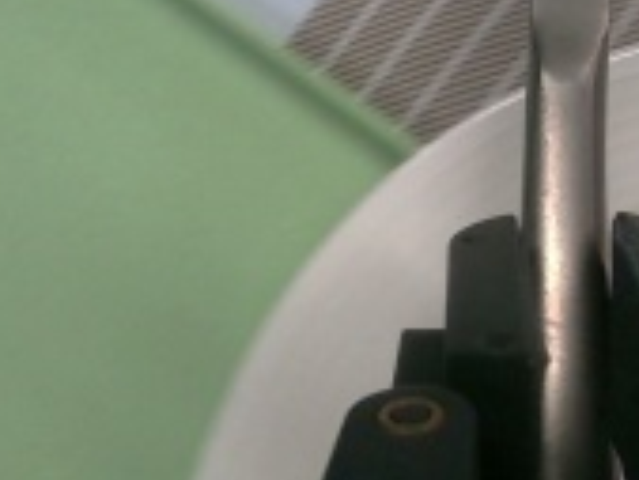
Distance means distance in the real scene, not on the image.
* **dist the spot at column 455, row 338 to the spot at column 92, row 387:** 13.7 cm
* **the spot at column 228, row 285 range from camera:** 19.3 cm
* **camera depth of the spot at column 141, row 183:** 20.7 cm
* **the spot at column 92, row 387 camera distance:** 19.8 cm
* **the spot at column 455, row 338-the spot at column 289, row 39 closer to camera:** the spot at column 455, row 338
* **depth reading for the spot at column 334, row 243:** 15.0 cm
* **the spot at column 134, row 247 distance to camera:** 20.4 cm
